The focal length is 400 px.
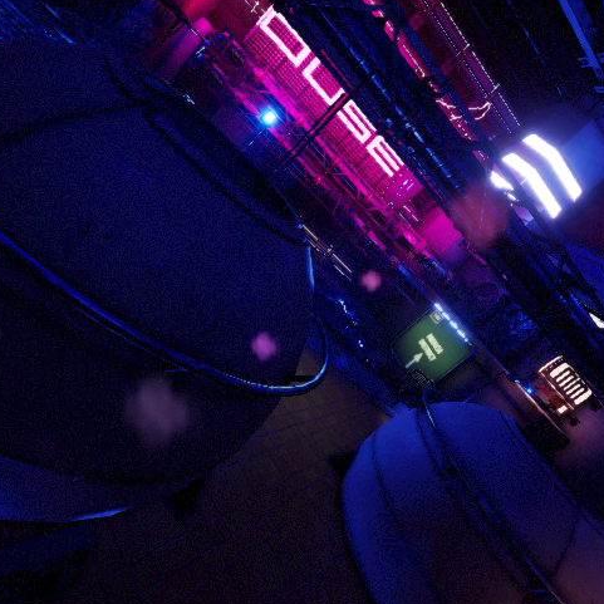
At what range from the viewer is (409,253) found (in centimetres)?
3705

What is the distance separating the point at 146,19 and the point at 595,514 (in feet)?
165

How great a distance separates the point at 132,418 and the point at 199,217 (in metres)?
2.44

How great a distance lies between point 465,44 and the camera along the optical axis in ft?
125

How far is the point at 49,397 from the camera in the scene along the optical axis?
4246 millimetres

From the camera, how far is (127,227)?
173 inches

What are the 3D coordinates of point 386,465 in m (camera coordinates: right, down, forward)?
(2.28, 4.41, 10.62)

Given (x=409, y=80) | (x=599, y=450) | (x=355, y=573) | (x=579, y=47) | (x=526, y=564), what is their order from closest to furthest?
(x=526, y=564)
(x=355, y=573)
(x=409, y=80)
(x=599, y=450)
(x=579, y=47)

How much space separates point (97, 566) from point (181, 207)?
5.26 m

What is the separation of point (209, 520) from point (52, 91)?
736 centimetres

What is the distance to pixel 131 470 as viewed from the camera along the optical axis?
509cm

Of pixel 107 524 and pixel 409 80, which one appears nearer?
pixel 107 524

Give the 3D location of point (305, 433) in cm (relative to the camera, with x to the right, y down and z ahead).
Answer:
(15, 428, 1294)

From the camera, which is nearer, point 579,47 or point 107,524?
point 107,524

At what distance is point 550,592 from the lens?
7657 millimetres

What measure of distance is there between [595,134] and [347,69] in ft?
126

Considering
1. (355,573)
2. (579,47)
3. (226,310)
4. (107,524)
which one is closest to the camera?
(226,310)

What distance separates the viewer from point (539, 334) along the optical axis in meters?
28.4

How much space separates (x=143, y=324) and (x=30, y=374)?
3.72ft

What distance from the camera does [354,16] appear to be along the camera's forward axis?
39.0ft

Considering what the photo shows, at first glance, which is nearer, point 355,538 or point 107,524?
point 107,524

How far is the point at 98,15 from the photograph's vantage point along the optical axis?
3051cm

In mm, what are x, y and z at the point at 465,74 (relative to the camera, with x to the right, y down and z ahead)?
(16579, -22938, 40129)
